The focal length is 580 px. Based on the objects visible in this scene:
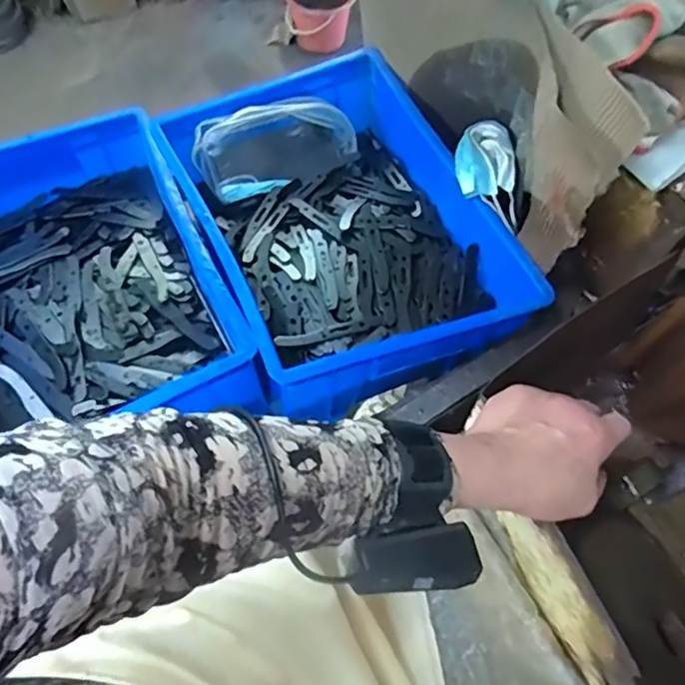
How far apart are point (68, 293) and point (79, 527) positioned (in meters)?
0.53

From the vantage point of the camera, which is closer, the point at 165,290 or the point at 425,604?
the point at 425,604

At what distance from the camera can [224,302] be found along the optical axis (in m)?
0.58

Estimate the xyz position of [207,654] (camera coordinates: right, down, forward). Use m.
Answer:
(-0.102, 0.236, 0.437)

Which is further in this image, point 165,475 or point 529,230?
point 529,230

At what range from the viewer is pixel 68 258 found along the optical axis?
2.274 feet

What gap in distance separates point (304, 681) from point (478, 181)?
0.51 metres

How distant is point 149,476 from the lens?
0.24m

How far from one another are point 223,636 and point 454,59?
60.1 cm

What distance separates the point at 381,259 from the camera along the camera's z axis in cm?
70.2

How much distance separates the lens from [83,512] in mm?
213

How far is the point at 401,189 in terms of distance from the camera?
74.2 centimetres

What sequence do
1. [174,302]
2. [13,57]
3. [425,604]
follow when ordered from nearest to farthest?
[425,604] < [174,302] < [13,57]

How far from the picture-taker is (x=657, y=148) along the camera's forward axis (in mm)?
493

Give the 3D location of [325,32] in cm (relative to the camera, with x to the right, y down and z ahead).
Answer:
(-5.6, -99.6, 185.4)

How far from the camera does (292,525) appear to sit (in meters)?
0.29

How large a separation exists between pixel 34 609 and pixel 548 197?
1.606ft

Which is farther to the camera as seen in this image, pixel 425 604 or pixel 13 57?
pixel 13 57

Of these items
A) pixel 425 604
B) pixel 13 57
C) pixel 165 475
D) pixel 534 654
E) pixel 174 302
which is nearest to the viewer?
pixel 165 475

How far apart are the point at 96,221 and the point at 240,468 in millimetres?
573

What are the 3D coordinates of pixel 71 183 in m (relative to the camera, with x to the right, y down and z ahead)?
(-0.350, -0.206, 0.746)

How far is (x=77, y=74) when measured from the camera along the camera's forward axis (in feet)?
6.99

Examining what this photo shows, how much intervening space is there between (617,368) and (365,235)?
1.069ft
